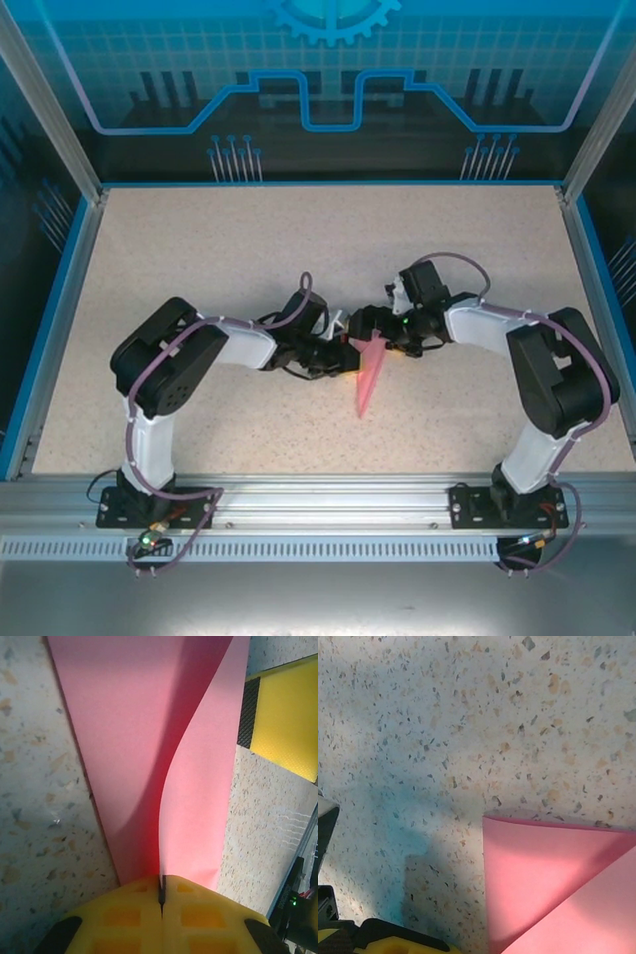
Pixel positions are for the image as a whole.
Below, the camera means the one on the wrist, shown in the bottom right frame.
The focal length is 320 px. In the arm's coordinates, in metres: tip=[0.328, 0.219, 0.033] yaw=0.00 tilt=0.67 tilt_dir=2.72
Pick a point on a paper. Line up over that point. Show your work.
Paper: pixel (563, 873)
Going straight down, the gripper lands at: (536, 919)
Offset right in the picture ≈ 0.007 m
Offset up in the picture ≈ 0.017 m
Picture right, in the arm's axes = (cos(yaw), sin(yaw)) = (cos(0.00), sin(0.00)) = (1.000, 0.000)
Picture up, in the arm's axes = (-sin(yaw), cos(yaw)) = (0.000, 1.000)
Move = offset right × picture right + offset up × picture up = 0.007 × (1.000, 0.000) + 0.017 × (0.000, 1.000) = (0.007, 0.017) m
Goal = tip + move = (0.328, 0.219) + (0.007, 0.017) = (0.335, 0.236) m
Length of the move = √(0.007² + 0.017²) = 0.018 m
Lined up before the move (within 0.02 m)? 0.018 < 0.02, so yes
